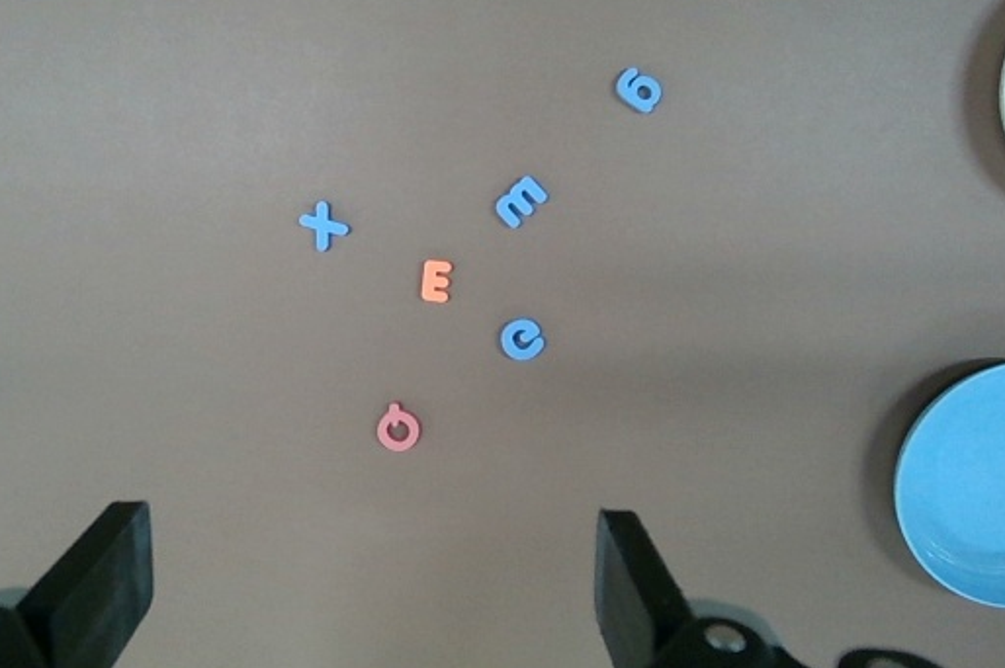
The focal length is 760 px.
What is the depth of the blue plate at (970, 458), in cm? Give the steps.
Physical size ≈ 17.5 cm
Edges: (968, 377), (968, 598)
Apparent size = 598 - 377 = 221 px
Depth = focal length · physical size / apparent size = 760 · 17.5 / 221 = 60.2 cm
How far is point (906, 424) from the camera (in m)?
0.598
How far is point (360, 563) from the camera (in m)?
0.625
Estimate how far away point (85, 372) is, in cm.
61.4
